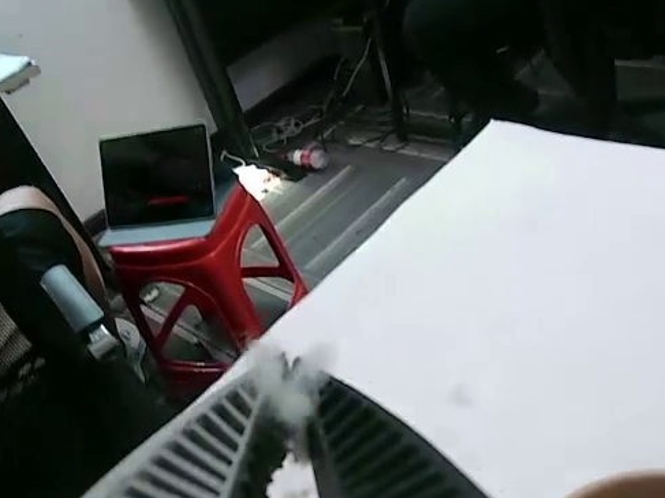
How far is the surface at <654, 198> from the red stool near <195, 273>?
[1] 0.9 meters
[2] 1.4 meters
[1] 0.9 meters
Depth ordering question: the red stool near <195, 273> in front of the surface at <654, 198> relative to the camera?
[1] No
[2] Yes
[1] No
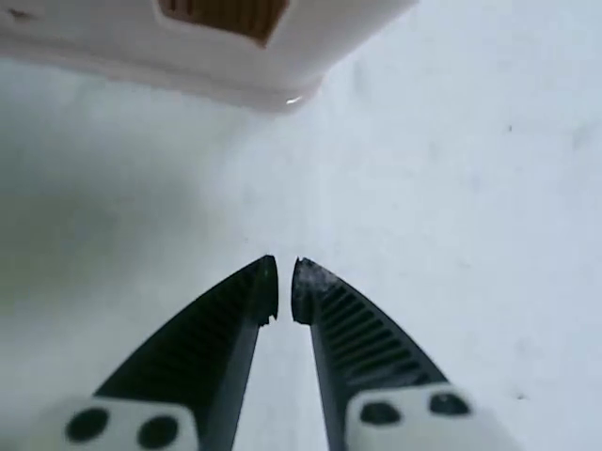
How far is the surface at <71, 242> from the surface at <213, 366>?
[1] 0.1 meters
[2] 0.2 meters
[1] 0.1 meters
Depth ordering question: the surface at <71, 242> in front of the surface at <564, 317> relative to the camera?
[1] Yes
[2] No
[1] Yes
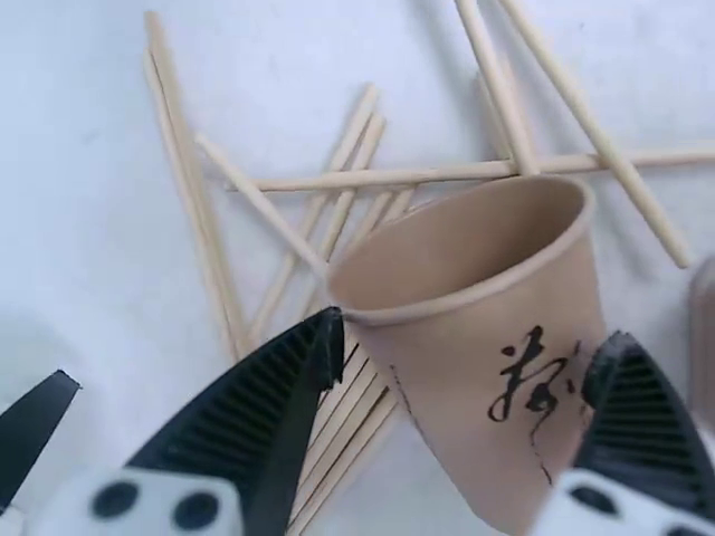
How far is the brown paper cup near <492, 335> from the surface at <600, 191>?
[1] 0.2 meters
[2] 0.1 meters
[2] 0.1 meters
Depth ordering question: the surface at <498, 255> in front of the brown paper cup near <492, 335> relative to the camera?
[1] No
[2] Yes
[1] No
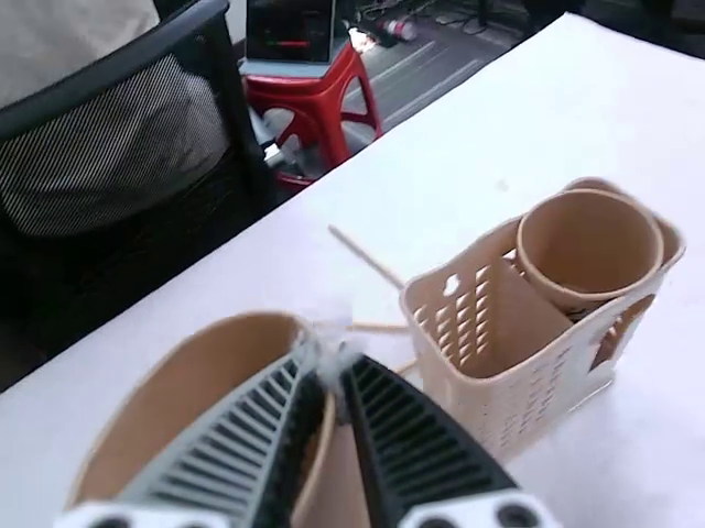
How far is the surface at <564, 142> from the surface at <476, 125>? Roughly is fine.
0.1 meters
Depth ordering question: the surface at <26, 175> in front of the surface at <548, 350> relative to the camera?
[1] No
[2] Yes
[1] No
